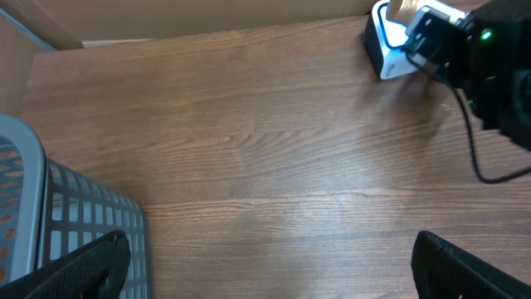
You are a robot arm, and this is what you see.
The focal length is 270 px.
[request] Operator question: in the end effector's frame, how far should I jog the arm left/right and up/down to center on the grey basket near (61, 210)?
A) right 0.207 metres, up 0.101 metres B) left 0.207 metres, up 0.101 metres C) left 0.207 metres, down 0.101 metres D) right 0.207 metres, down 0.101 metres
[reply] C
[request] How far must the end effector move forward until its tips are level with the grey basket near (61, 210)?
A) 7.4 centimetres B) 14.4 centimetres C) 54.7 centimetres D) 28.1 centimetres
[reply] B
